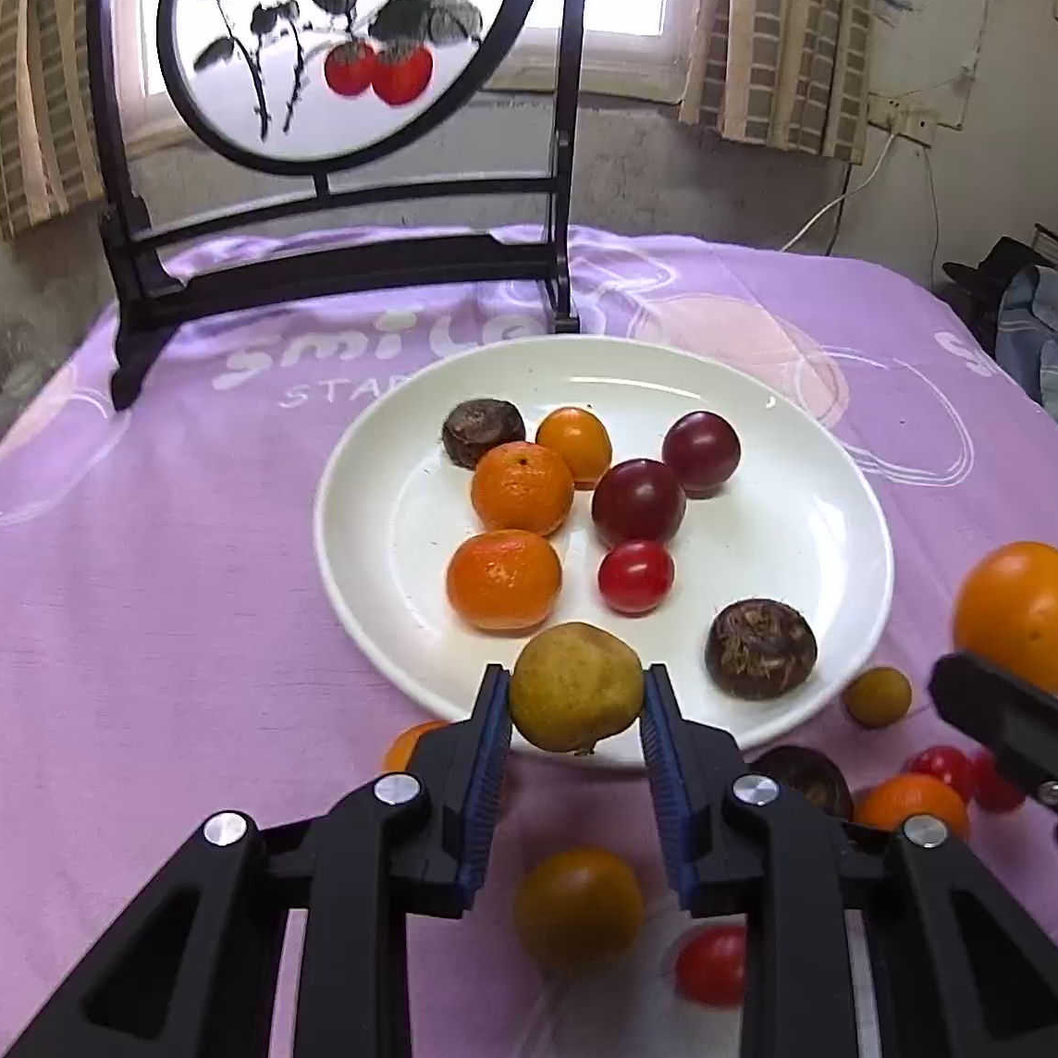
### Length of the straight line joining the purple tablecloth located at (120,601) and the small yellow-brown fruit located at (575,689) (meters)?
Best guess: 0.243 m.

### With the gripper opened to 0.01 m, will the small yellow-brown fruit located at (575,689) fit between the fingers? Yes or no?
No.

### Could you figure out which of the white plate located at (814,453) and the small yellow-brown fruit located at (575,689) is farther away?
That's the white plate.

